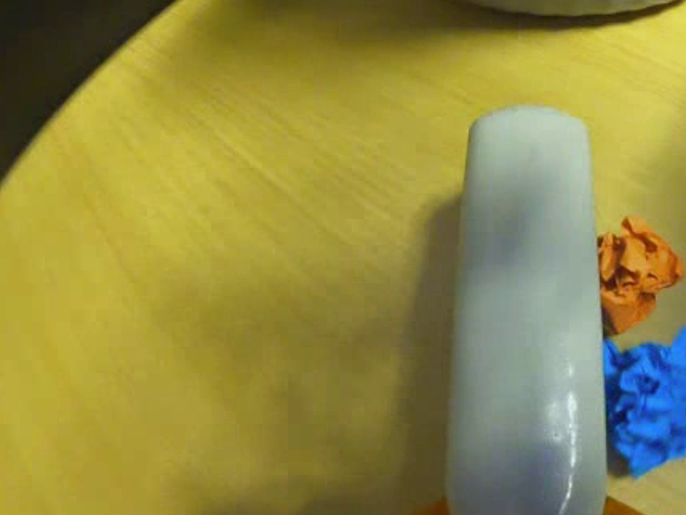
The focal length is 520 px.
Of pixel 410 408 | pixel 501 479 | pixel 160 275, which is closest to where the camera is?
pixel 501 479

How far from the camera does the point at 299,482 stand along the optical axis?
0.173 meters

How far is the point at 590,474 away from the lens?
0.091 m

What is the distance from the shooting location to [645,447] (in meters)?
0.120

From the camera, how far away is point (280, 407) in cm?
18.6

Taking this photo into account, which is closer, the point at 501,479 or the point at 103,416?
the point at 501,479

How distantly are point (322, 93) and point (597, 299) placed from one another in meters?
0.179

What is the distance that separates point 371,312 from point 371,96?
0.372ft

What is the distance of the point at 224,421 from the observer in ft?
0.634

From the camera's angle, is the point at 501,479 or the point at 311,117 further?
the point at 311,117

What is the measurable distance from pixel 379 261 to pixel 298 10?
0.637ft

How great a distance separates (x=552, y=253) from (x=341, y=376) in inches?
3.85

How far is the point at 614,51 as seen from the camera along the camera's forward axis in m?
0.188

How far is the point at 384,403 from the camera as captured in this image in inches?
6.75

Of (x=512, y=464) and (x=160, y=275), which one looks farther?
(x=160, y=275)

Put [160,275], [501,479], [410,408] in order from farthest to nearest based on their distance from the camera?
[160,275], [410,408], [501,479]

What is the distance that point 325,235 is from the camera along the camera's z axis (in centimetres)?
20.5

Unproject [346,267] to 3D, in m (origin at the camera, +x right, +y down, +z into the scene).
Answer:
(0.001, 0.004, 0.196)

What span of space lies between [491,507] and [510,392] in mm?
29

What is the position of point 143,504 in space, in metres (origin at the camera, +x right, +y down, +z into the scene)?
(-0.101, 0.120, 0.196)

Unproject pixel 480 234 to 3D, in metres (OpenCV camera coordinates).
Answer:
(0.034, -0.007, 0.123)

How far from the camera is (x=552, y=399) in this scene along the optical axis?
0.324 ft

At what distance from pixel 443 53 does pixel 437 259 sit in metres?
0.117
